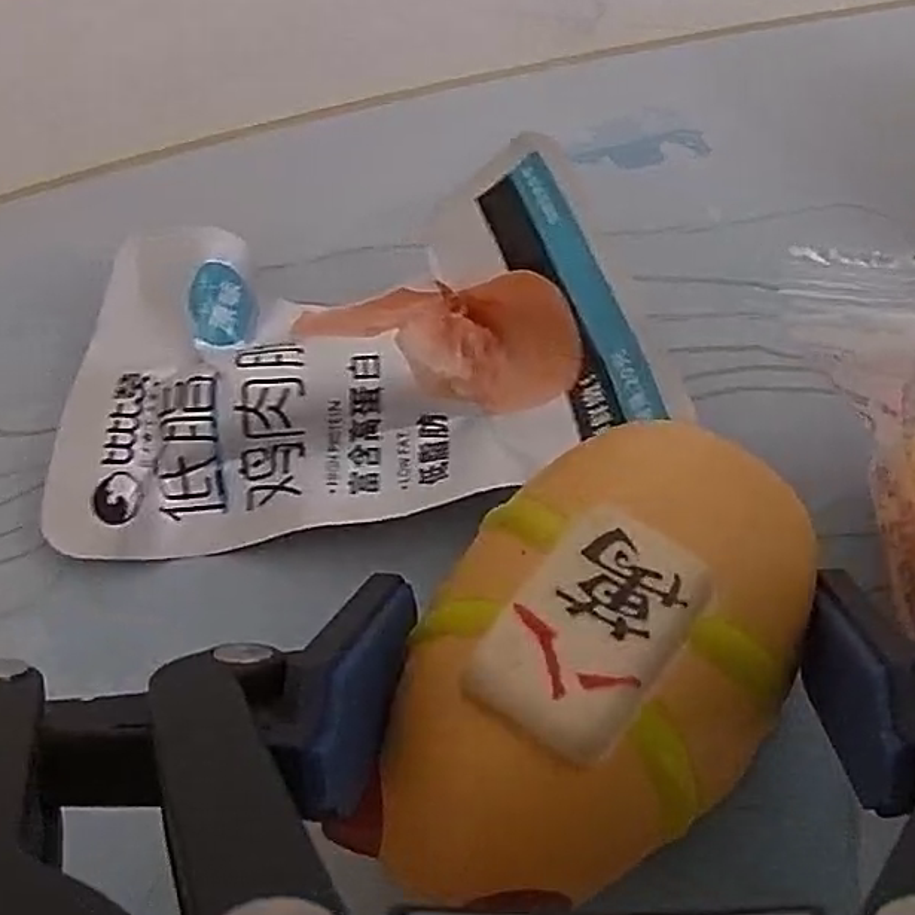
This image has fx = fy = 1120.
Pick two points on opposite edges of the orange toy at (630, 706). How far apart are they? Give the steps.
Physical size ~ 4.1 cm
Edge pixels: (444, 587), (738, 775)
Apparent size = sqrt((738 - 444)**2 + (775 - 587)**2) = 349 px
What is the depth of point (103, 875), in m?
0.140
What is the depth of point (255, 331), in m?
0.203
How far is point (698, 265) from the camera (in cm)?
23.8
